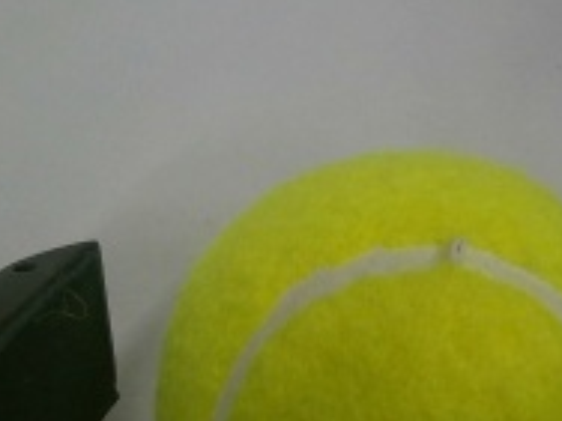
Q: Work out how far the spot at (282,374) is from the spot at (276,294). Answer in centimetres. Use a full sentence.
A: The vector from the spot at (282,374) to the spot at (276,294) has a length of 0.9 cm.
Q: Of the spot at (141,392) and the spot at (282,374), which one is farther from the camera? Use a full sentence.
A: From the camera's viewpoint, the farther of the spot at (282,374) and the spot at (141,392) is the spot at (141,392).
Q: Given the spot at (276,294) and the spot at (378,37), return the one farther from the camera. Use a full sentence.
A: Given the spot at (276,294) and the spot at (378,37), the farther one from the lens is the spot at (378,37).
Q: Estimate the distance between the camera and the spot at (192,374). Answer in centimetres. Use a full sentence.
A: The distance between the lens and the spot at (192,374) is 7.1 cm.
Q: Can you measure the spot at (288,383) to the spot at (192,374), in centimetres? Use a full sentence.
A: From the spot at (288,383) to the spot at (192,374) it is 1.4 cm.
